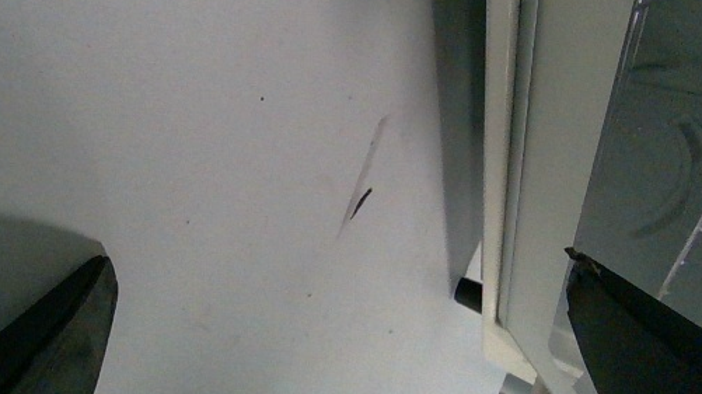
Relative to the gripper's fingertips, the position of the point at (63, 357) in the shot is lower.
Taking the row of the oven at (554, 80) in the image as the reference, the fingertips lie below it.
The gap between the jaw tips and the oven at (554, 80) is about 10.5 cm.
